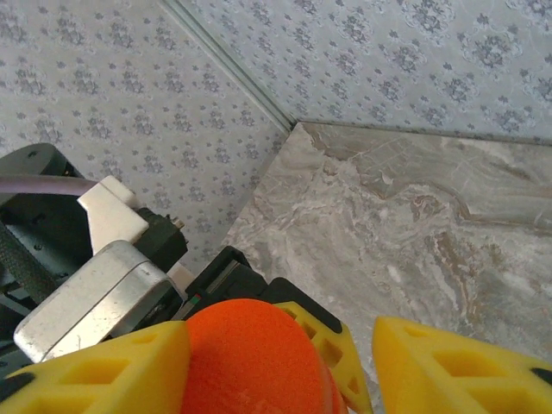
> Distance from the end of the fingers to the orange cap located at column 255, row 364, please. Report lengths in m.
0.010 m
